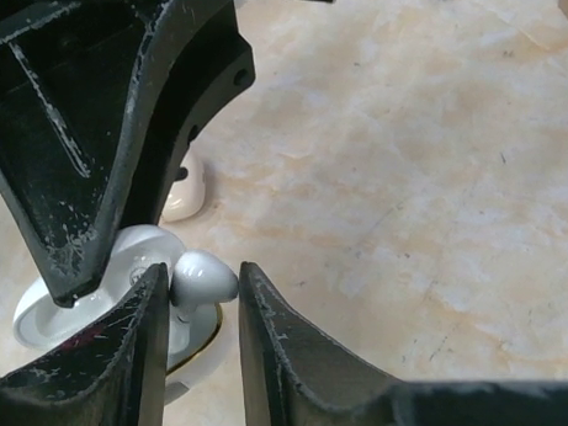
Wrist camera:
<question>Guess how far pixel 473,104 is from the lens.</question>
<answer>Roughly 364 mm.</answer>
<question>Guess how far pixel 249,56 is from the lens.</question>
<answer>Roughly 208 mm.</answer>
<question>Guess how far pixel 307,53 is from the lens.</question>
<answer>Roughly 428 mm.</answer>
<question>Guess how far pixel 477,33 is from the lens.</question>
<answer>Roughly 390 mm.</answer>
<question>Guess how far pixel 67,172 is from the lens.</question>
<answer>Roughly 144 mm.</answer>
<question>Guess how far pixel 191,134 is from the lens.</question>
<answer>Roughly 198 mm.</answer>
